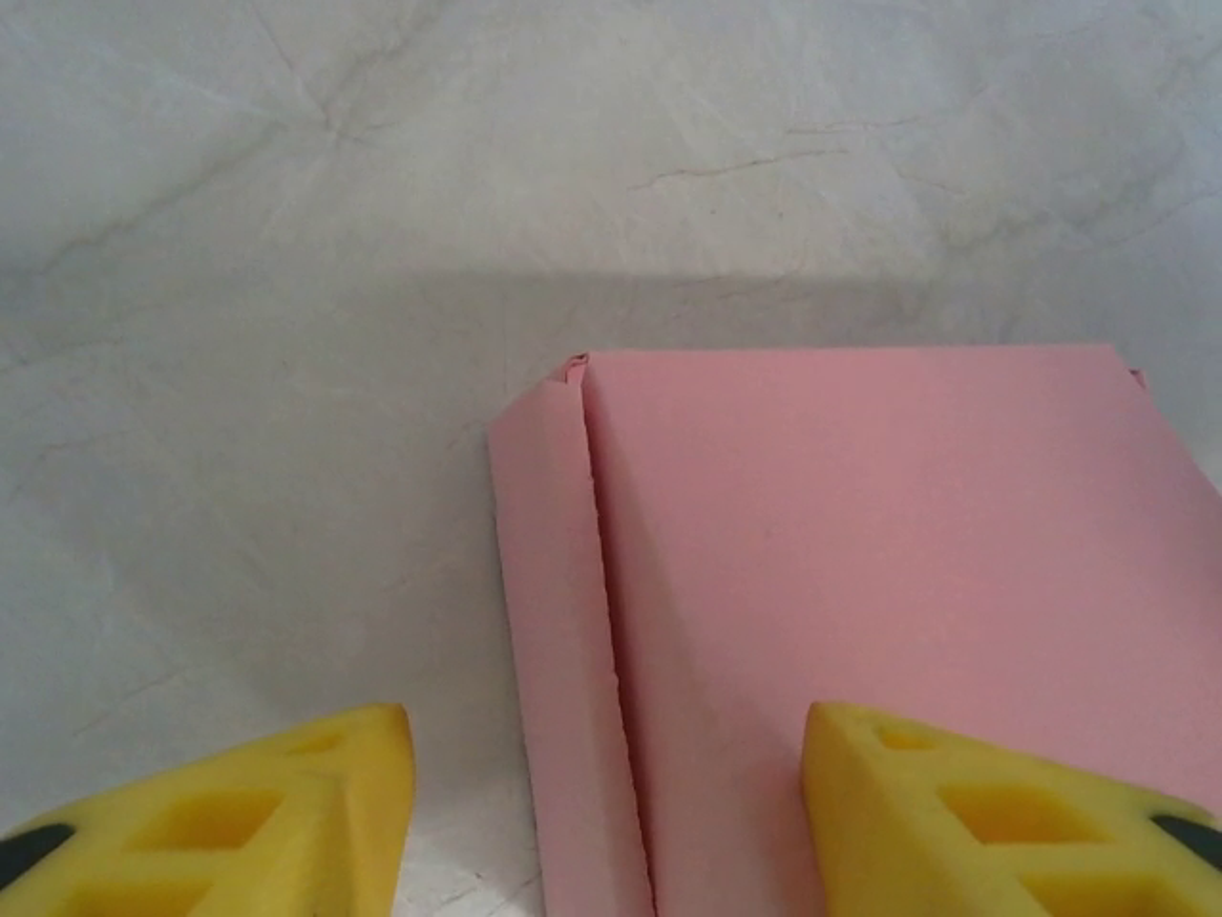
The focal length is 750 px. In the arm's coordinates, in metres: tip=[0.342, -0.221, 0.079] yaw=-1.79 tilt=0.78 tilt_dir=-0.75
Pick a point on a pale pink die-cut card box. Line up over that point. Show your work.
Pale pink die-cut card box: pixel (965, 539)
Spot straight below the gripper: (468, 698)
Offset right in the picture: about 0.070 m
Offset up in the picture: about 0.028 m
Picture right, in the arm's axes = (cos(yaw), sin(yaw)) = (cos(-1.79), sin(-1.79)) = (-0.217, -0.976)
Picture up, in the arm's axes = (-sin(yaw), cos(yaw)) = (0.976, -0.217)
Move = offset right * picture right + offset up * picture up = 0.070 * (-0.217, -0.976) + 0.028 * (0.976, -0.217) = (0.012, -0.074) m
Goal = tip + move = (0.342, -0.221) + (0.012, -0.074) = (0.354, -0.295) m
Length of the move = sqrt(0.012^2 + (-0.074)^2) = 0.075 m
Lined up to begin with (within 0.02 m)? 0.075 >= 0.02, so no
